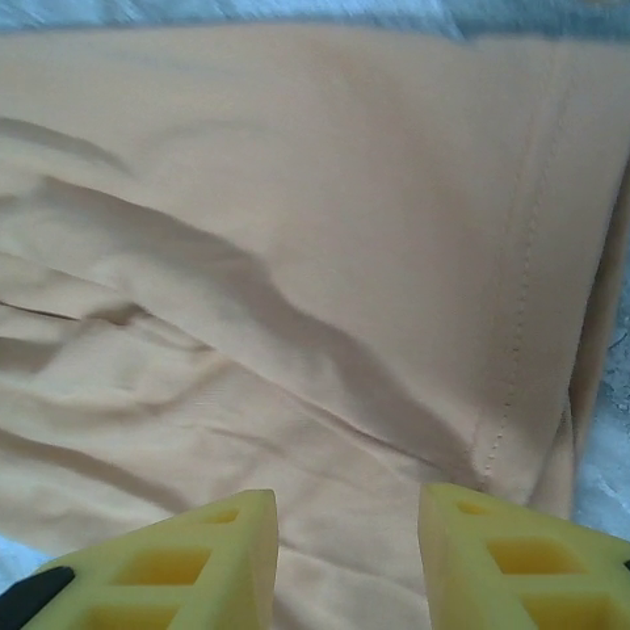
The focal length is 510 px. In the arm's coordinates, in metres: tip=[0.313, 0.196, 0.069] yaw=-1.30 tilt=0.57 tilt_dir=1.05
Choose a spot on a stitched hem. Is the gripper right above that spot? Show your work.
Stitched hem: pixel (524, 263)
Spot straight below the gripper: (422, 435)
Gap right in the image: about 0.027 m
Gap up in the image: about 0.045 m
Image right, in the arm's axes = (cos(yaw), sin(yaw)) = (cos(-1.30), sin(-1.30)) = (0.267, -0.964)
Image up, in the arm's axes = (-sin(yaw), cos(yaw)) = (0.964, 0.267)
Move = gap right * image right + gap up * image up = 0.027 * (0.267, -0.964) + 0.045 * (0.964, 0.267) = (0.051, -0.014) m
Goal = tip + move = (0.313, 0.196) + (0.051, -0.014) = (0.364, 0.182) m
Distance to move = sqrt(0.051^2 + (-0.014)^2) = 0.053 m
Lined up (within 0.02 m)? 0.053 >= 0.02, so no
